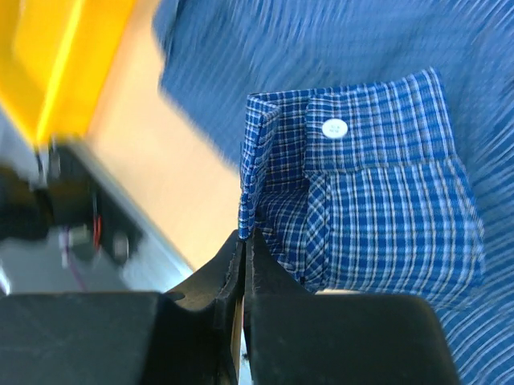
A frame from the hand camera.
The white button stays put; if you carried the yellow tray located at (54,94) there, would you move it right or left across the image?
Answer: right
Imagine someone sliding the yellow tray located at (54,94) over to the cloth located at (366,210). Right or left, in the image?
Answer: right
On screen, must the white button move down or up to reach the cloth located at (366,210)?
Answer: down
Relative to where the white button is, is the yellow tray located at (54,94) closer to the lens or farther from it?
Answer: farther
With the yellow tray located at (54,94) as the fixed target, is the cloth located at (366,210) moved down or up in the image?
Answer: up
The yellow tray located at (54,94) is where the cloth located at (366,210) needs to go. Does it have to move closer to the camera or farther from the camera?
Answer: farther
